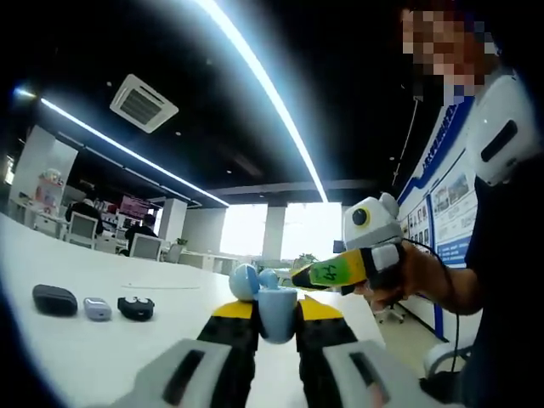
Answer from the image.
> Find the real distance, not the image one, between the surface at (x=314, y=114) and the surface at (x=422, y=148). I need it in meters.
In the real scene, the surface at (x=314, y=114) and the surface at (x=422, y=148) are separated by 1.76 m, point to point.
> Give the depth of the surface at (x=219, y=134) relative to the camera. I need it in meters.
Looking through the camera, the surface at (x=219, y=134) is about 2.63 m away.
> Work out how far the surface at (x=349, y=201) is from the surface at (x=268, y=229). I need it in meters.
The surface at (x=349, y=201) and the surface at (x=268, y=229) sit about 2.61 m from each other.
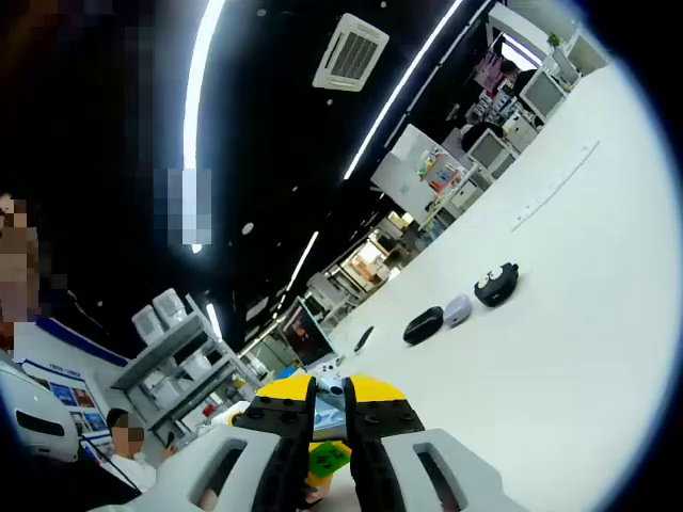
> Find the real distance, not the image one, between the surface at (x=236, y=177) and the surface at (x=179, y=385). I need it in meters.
In the real scene, the surface at (x=236, y=177) and the surface at (x=179, y=385) are separated by 2.41 m, point to point.
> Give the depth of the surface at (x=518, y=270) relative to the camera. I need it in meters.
Looking through the camera, the surface at (x=518, y=270) is about 0.24 m away.
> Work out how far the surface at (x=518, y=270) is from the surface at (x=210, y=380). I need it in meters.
The surface at (x=518, y=270) and the surface at (x=210, y=380) sit about 2.42 m from each other.
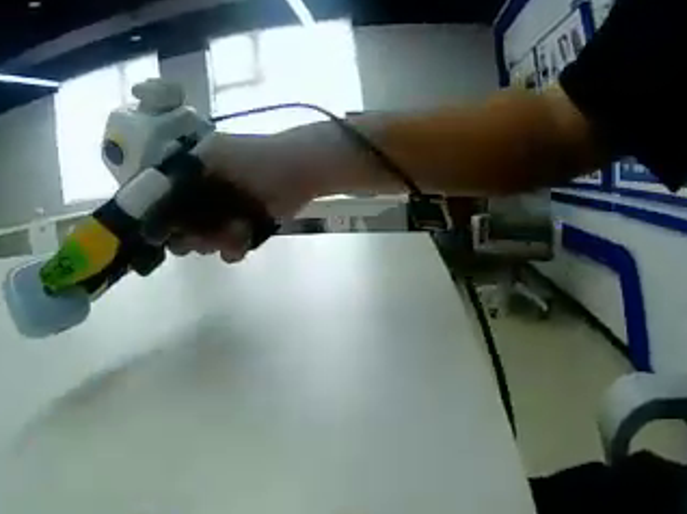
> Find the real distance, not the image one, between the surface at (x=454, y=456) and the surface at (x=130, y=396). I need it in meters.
In the real scene, the surface at (x=454, y=456) and the surface at (x=130, y=396) are separated by 0.18 m, point to point.
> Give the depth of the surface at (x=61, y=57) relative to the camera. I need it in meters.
Looking through the camera, the surface at (x=61, y=57) is about 4.28 m away.
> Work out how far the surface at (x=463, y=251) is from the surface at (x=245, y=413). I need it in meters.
The surface at (x=463, y=251) and the surface at (x=245, y=413) sit about 3.79 m from each other.
